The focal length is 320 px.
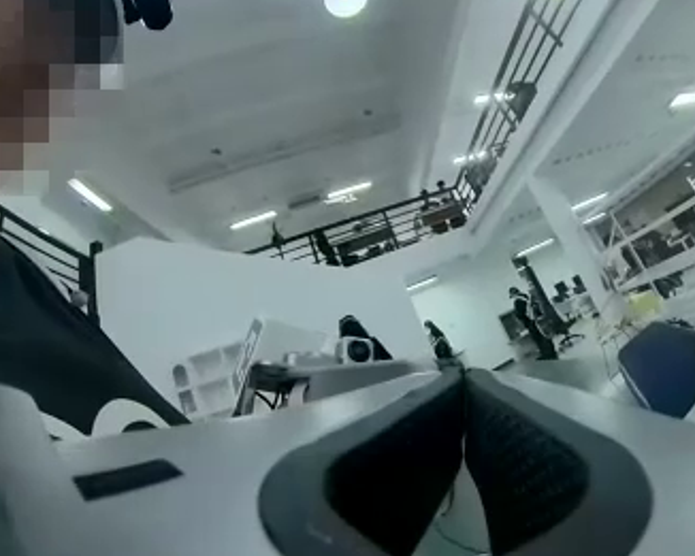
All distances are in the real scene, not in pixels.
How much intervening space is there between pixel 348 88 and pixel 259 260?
2.879 meters

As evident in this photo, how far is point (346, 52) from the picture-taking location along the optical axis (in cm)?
390.0

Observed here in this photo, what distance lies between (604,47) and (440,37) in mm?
2972

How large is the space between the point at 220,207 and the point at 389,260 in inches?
144.70

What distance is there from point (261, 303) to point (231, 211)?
11.740ft

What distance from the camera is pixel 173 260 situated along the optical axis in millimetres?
4089

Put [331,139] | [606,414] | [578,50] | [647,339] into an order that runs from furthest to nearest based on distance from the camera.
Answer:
[331,139]
[578,50]
[647,339]
[606,414]

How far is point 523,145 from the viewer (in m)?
2.790

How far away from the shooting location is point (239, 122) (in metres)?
4.777

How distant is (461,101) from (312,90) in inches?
91.43

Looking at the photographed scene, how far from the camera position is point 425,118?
16.943 ft

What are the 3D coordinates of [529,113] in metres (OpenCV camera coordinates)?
(1.682, -1.572, 2.466)

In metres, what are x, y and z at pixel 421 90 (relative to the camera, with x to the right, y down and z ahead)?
(1.064, -3.099, 4.684)

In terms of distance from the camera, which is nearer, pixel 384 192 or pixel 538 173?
pixel 538 173

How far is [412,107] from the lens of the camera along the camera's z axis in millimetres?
5052

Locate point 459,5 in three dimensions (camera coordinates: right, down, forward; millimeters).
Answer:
(1195, -3508, 3058)

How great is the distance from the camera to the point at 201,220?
6609 millimetres

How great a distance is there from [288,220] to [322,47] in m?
3.390

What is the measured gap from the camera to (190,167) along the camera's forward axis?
5.412 meters

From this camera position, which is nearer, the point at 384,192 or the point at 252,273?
the point at 252,273

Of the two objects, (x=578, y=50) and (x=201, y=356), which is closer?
(x=578, y=50)

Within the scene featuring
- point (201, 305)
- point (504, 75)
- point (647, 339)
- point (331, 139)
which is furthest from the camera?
point (331, 139)

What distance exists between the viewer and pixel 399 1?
10.431ft
